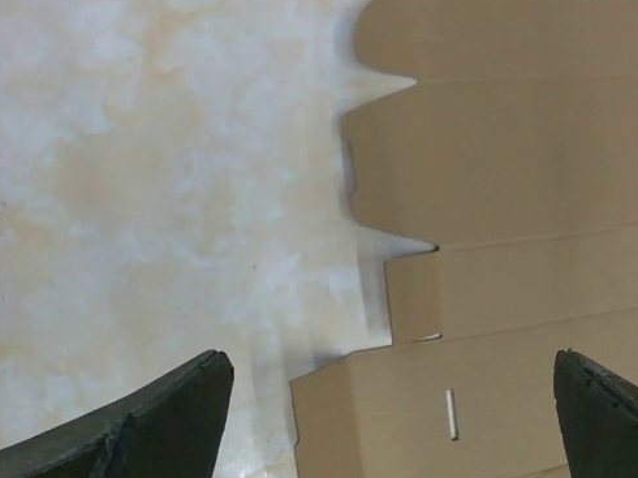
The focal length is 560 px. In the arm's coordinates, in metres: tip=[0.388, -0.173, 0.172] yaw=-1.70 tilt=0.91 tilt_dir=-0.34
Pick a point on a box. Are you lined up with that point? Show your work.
Box: at (544, 159)
Spot straight below the gripper: (316, 333)
Error right in the image ≈ 0.131 m
Error up in the image ≈ 0.099 m
Image right, in the arm's axes = (cos(yaw), sin(yaw)) = (cos(-1.70), sin(-1.70)) = (-0.129, -0.992)
Image up, in the arm's axes = (-sin(yaw), cos(yaw)) = (0.992, -0.129)
Move = error right × image right + error up × image up = 0.131 × (-0.129, -0.992) + 0.099 × (0.992, -0.129) = (0.081, -0.143) m
Target = tip + move = (0.388, -0.173) + (0.081, -0.143) = (0.469, -0.316) m
Distance to move = √(0.081² + (-0.143)²) = 0.164 m
Lined up (within 0.02 m)? 0.164 ≥ 0.02, so no
